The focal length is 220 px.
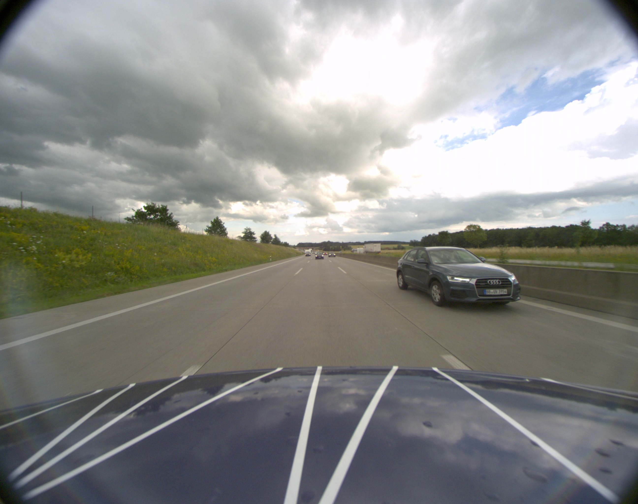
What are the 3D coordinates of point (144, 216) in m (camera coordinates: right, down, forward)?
(-27.53, -5.96, 35.18)

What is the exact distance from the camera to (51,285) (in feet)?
33.5

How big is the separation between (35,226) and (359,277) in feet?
69.5

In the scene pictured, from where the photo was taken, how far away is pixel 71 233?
15840 millimetres

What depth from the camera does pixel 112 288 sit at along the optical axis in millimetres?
12305

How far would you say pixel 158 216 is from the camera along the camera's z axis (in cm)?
3686

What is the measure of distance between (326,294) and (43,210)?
23657 millimetres

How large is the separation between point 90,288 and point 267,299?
10589 mm

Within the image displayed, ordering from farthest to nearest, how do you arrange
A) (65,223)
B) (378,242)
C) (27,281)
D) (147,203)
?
(378,242) → (147,203) → (65,223) → (27,281)

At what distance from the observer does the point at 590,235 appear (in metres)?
31.5

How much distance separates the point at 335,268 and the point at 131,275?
15.1 m

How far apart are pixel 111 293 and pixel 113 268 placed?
5592mm

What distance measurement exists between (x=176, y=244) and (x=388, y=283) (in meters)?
25.0

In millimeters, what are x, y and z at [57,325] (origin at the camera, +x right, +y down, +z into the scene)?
(-6612, 1790, 5648)

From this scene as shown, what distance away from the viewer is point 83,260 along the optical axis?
43.3ft

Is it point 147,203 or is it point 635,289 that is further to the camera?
point 147,203

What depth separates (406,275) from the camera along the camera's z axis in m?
8.66

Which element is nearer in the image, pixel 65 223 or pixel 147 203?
pixel 65 223

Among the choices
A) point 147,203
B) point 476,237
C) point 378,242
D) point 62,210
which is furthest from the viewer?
point 378,242

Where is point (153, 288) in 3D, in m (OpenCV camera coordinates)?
(-8.55, 1.73, 11.50)

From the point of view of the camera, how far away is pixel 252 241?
7158 cm

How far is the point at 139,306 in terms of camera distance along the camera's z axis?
7.57 meters

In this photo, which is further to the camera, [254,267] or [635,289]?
[254,267]
